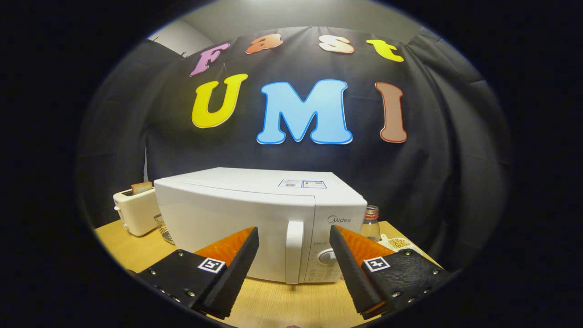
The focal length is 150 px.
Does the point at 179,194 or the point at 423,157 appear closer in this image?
the point at 179,194

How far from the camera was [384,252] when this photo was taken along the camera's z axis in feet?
0.27

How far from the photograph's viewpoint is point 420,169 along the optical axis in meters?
0.47

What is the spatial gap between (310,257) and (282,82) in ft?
2.17

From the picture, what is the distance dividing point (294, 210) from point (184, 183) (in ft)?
0.65

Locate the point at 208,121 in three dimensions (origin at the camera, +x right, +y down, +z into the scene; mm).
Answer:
(-399, -254, 569)

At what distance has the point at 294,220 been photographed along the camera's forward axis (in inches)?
7.03

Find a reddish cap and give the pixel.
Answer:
[372, 215]

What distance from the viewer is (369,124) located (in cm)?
48.6

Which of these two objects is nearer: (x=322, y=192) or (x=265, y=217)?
(x=265, y=217)

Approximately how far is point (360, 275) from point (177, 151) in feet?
2.83

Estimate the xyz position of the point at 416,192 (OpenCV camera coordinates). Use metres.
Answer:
(0.524, 0.113, 0.481)

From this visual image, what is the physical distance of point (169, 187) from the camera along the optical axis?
0.19 meters

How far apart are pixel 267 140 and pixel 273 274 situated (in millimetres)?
484

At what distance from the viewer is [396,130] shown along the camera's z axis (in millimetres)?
474

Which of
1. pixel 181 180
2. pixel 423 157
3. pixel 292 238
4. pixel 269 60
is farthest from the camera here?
pixel 269 60

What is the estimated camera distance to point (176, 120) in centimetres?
58.2

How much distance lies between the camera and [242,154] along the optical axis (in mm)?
562

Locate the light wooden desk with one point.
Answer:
(278, 303)
